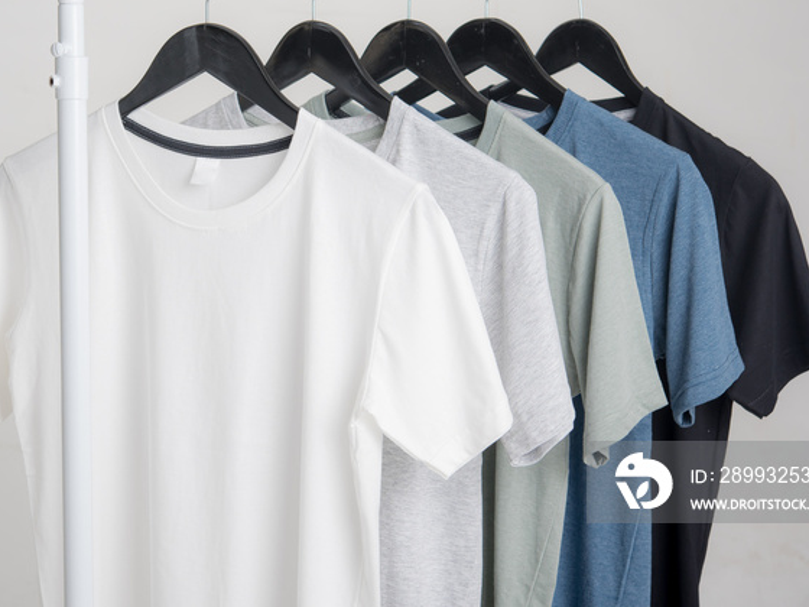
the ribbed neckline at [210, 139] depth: 164.7cm
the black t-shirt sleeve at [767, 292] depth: 181.3cm
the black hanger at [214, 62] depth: 162.8cm
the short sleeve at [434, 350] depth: 154.7cm
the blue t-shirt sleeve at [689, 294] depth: 173.7cm
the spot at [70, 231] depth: 145.3cm
